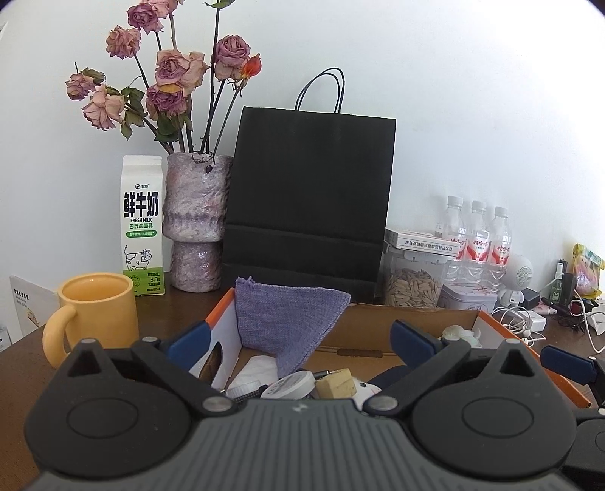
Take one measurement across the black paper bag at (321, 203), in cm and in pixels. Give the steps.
Actual size ≈ 25.1 cm
Edges: (229, 194), (387, 211)
Apparent size = √((387 - 229)² + (211 - 194)²) = 159 px
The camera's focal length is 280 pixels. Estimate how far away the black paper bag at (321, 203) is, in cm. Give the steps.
Distance from the camera = focal length · actual size / apparent size = 280 · 25.1 / 159 = 44.2 cm
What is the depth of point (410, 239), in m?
0.37
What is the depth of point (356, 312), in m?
0.32
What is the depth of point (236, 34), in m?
0.47
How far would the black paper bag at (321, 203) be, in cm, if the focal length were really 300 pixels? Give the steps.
Distance from the camera = focal length · actual size / apparent size = 300 · 25.1 / 159 = 47.4 cm
